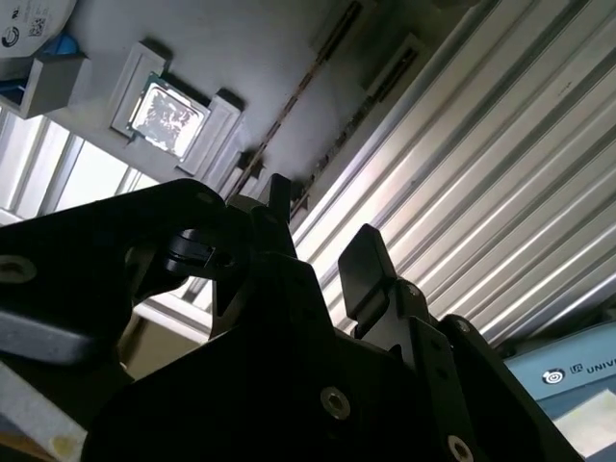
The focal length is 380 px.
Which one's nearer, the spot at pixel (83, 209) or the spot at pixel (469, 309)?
The spot at pixel (83, 209)
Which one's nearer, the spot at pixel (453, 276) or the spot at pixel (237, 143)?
The spot at pixel (237, 143)
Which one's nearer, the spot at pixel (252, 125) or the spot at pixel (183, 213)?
The spot at pixel (183, 213)
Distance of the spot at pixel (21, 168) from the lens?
25.3 cm
